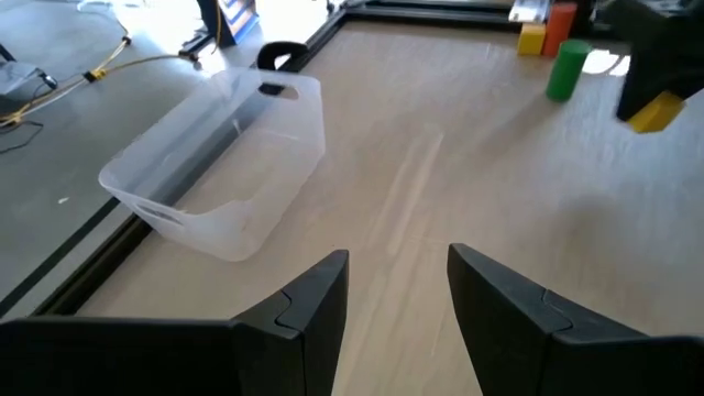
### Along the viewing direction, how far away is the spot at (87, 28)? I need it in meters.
Somewhere near 3.087 m.

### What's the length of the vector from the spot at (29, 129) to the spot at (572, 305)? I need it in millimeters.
Around 2928 mm, point to point.

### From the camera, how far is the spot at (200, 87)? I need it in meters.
Around 0.383 m.

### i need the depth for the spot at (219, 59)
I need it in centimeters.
Depth: 246.9 cm.

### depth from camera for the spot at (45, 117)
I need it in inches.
It's 86.7 in away.

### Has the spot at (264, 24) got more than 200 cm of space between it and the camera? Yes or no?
Yes

